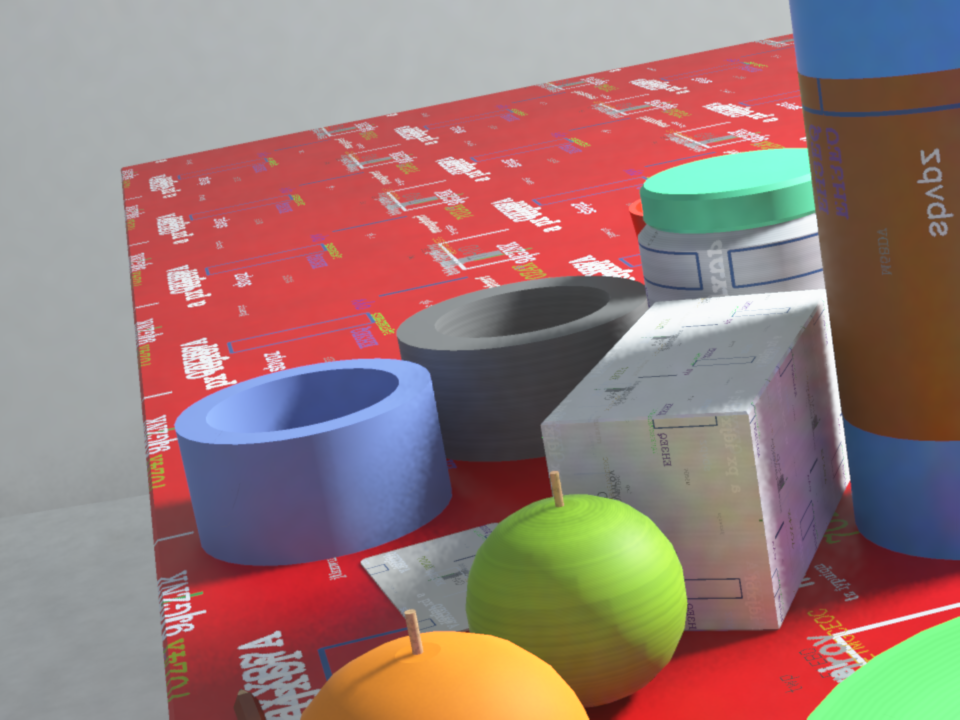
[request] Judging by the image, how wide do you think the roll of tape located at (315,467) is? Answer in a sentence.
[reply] To fit around the roll of tape located at (315,467), the fingers should spread 3.8 inches.
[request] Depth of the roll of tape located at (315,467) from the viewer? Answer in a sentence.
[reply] The photo places the roll of tape located at (315,467) at a depth of 27.1 inches.
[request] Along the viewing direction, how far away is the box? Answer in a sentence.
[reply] From the viewpoint of this photo, the box is 22.0 inches away.
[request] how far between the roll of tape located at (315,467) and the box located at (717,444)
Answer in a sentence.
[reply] The straight-line distance between the roll of tape located at (315,467) and the box located at (717,444) is 7.2 inches.
